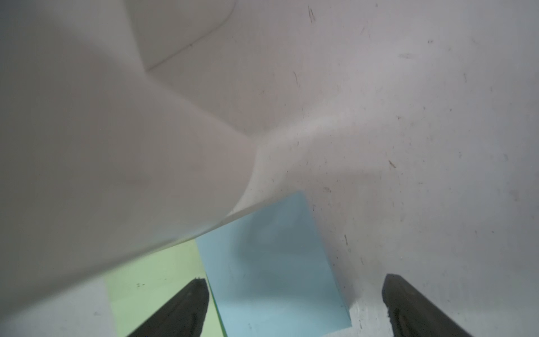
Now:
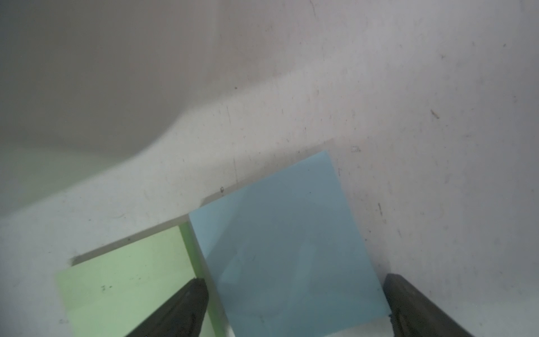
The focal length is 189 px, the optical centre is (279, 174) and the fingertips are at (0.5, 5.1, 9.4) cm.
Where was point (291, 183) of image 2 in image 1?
[274, 216]
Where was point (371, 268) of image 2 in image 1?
[336, 289]
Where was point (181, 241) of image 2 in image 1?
[197, 252]
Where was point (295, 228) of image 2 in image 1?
[277, 251]
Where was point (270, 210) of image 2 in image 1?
[258, 235]
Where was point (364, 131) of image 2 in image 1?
[334, 175]
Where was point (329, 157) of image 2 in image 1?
[305, 195]
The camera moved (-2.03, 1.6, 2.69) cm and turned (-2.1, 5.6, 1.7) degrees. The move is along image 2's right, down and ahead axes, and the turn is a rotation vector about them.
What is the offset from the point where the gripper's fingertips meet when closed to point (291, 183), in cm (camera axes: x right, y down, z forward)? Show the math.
In image 1: (274, 216)
Lens distortion: small
With the camera's turn undone = (274, 216) rotated by (2.1, -5.6, -1.7) degrees = (257, 209)
Disparity in x = 257 − 291 = -34 px
Pixels from centre = 257 − 279 = -22 px
Depth = (focal length × move right − pixels from centre × move ahead) / disparity = (189 × (-2.03) − (-22) × 2.69) / (-34) = (-383.67 − (-59.18)) / (-34) = -324.49 / (-34) = 9.5 cm
Right of the camera = (x − centre x) × depth / focal length = (291 − 279) × 9.5 / 189 = 0.6 cm
Down from the camera = (y − centre y) × depth / focal length = (183 − 174) × 9.5 / 189 = 0.5 cm
From the fingertips = (right, down, depth) − fingertips = (0.6, 0.5, 9.5) − (0.5, 5.1, 9.4) = (0.1, -4.6, 0.1) cm
Between the fingers? no
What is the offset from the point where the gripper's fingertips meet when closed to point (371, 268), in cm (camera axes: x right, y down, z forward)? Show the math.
In image 1: (336, 289)
Lens distortion: small
With the camera's turn undone = (336, 289) rotated by (2.1, -5.6, -1.7) degrees = (319, 276)
Disparity in x = 319 − 371 = -52 px
Pixels from centre = 319 − 279 = 40 px
Depth = (focal length × move right − pixels from centre × move ahead) / disparity = (189 × (-2.03) − 40 × 2.69) / (-52) = (-383.67 − 107.6) / (-52) = -491.27 / (-52) = 9.4 cm
Right of the camera ≈ 4.6 cm
Down from the camera ≈ 4.4 cm
From the fingertips = (right, down, depth) − fingertips = (4.6, 4.4, 9.4) − (0.5, 5.1, 9.4) = (4.1, -0.7, 0.0) cm
Between the fingers? maybe
